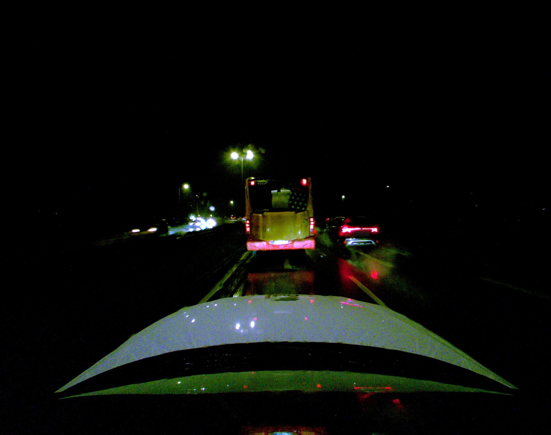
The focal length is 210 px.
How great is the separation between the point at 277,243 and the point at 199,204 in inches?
2068

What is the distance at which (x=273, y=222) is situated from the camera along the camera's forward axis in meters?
7.26

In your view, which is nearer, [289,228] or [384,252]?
[384,252]

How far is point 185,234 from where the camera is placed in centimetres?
917

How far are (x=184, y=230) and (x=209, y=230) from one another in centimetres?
221

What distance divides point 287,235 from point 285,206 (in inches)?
39.4

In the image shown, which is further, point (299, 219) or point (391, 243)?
point (299, 219)

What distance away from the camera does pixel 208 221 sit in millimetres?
50305

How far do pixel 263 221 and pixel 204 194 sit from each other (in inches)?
2371

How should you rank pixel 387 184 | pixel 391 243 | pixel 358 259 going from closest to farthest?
pixel 391 243
pixel 358 259
pixel 387 184

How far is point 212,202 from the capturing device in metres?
55.5

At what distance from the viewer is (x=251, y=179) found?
7.28 metres

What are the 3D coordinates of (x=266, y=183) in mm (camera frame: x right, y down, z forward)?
(-465, -1155, 7270)

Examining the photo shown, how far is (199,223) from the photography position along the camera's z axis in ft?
124

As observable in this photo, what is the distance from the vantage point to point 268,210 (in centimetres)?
729

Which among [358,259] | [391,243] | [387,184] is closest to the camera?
[391,243]

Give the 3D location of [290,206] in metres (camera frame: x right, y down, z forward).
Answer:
(0.38, -0.32, 7.28)

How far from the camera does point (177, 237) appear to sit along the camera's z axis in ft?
25.4

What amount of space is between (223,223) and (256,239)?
454 inches

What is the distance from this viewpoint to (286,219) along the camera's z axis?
7.28m

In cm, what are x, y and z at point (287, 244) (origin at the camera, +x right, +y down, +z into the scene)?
(29, 99, 726)

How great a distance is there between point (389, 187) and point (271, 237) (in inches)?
1134
